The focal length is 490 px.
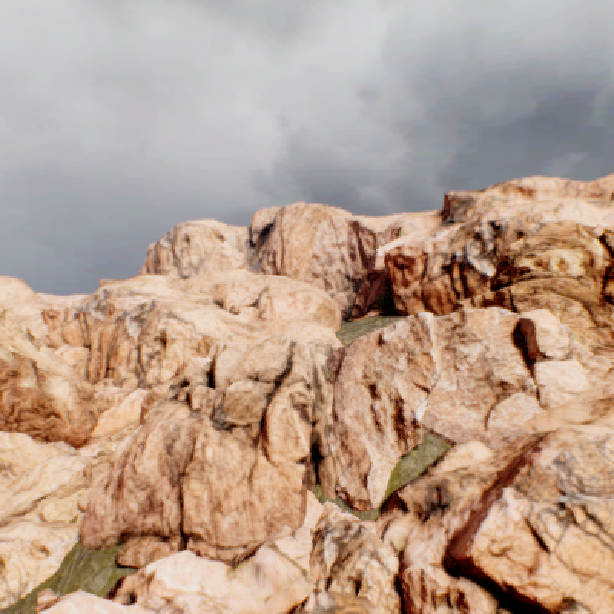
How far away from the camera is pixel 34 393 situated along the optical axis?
4494 cm

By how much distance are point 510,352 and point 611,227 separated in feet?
27.7

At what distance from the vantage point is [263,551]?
685 inches

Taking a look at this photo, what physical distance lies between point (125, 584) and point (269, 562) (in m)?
5.70

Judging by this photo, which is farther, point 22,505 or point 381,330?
point 22,505

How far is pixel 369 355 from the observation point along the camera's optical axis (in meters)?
22.8

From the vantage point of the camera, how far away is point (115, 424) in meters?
52.3

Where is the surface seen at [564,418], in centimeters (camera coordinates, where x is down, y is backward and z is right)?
(449, -1880, 1014)

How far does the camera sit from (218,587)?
54.1 feet

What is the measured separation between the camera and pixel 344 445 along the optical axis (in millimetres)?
21330

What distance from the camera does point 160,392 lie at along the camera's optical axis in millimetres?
29450

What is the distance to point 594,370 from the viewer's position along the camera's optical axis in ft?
66.8

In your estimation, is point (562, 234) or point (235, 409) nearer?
point (235, 409)

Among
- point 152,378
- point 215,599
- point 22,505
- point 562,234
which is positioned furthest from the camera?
point 152,378

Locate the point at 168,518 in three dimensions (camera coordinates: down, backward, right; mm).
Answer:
(9446, -20736, -6162)

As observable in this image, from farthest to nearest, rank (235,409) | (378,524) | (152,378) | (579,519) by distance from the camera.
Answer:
(152,378) > (235,409) > (378,524) > (579,519)

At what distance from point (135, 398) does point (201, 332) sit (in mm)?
15112

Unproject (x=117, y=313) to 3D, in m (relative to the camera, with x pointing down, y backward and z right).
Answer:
(1.68, -76.15, -29.02)

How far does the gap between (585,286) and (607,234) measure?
108 inches

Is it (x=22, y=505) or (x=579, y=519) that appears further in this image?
(x=22, y=505)

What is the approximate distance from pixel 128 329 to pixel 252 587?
58472 mm

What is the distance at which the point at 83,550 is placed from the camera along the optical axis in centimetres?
2246

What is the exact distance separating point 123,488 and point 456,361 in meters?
16.4
